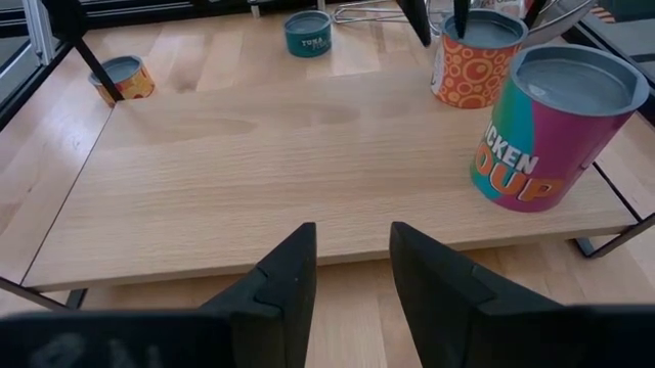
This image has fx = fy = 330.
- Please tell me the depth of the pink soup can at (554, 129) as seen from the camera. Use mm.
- Approx. 173 mm
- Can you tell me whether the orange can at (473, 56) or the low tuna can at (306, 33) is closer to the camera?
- The orange can
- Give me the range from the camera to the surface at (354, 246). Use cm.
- Approx. 21.8 cm
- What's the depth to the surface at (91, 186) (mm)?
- Approx. 268 mm
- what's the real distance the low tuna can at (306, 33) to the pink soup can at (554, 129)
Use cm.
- Approx. 33.6 cm
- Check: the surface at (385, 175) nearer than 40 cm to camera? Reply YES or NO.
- YES
